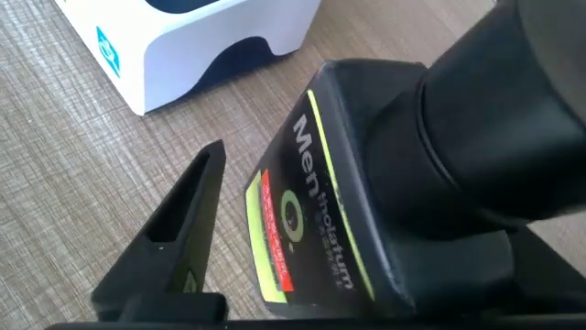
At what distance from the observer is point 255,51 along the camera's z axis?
0.526ft

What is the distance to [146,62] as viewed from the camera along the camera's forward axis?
0.112 metres

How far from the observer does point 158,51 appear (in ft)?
0.367

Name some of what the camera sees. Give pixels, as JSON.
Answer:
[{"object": "black bottle", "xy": [311, 229]}, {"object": "scanner", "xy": [183, 38]}]

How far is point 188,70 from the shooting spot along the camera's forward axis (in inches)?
5.26
